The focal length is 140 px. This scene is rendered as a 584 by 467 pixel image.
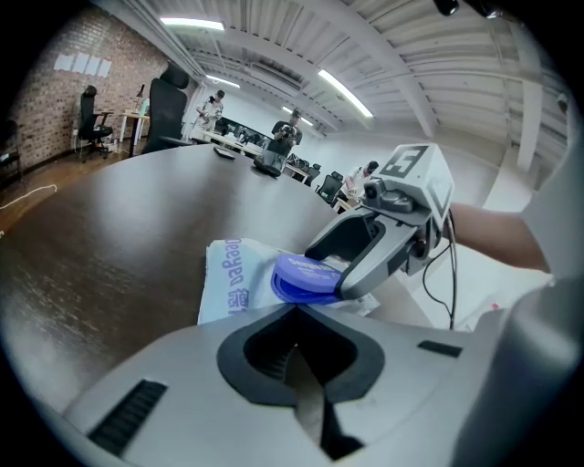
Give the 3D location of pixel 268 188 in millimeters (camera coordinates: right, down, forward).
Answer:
(-88, -163, 466)

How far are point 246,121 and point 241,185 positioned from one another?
593.9 centimetres

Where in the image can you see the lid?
(308, 269)

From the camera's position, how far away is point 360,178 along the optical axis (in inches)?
83.81

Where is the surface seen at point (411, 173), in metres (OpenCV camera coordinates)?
(0.126, -0.066, 0.115)

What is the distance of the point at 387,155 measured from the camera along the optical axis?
2340mm

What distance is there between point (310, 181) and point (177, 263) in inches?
169.22

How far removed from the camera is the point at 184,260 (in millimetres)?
110

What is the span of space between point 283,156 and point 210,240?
75.56 inches

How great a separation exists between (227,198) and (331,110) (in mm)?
5112

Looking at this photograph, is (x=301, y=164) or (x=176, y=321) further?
(x=301, y=164)

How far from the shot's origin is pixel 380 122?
2475mm

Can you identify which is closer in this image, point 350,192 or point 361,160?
point 350,192

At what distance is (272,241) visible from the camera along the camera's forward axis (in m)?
0.218

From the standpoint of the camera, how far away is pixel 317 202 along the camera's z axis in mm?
707

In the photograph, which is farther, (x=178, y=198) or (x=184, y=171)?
(x=184, y=171)

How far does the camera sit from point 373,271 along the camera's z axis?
10.1cm

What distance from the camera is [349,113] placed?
9.832 feet
